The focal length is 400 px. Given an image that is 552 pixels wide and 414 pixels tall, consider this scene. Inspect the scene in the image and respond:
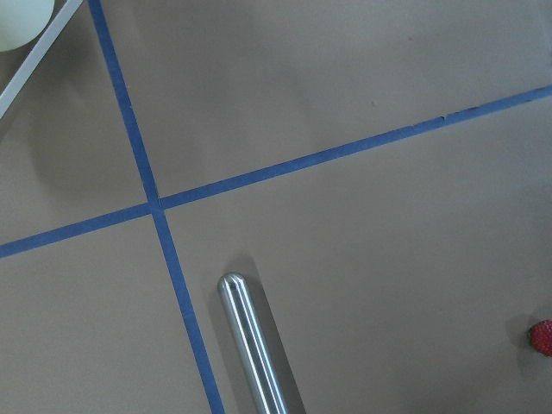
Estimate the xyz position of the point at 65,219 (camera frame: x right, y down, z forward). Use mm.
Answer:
(-167, 8, 317)

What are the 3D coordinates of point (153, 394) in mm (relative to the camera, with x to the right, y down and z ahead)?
(-97, 147, 317)

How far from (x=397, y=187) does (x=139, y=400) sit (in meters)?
0.276

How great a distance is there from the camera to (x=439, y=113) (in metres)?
0.364

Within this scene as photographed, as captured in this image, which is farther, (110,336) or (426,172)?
(426,172)

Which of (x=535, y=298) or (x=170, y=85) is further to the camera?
(x=535, y=298)

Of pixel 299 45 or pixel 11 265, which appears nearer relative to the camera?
pixel 11 265

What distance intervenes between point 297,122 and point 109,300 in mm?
212

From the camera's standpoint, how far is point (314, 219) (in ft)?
1.124

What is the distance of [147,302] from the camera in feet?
1.054

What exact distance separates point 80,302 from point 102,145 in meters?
0.126

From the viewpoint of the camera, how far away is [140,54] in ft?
1.093

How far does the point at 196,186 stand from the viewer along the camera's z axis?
33.2 centimetres

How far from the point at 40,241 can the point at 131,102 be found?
0.132 meters

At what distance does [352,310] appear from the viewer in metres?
0.341

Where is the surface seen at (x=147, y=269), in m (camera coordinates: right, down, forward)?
(-0.104, 0.048, 0.323)

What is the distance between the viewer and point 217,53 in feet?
1.120

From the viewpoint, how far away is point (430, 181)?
1.175 ft

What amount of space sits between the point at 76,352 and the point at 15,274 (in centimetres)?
7.7

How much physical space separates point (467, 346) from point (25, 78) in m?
0.431

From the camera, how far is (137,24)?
33.5 centimetres
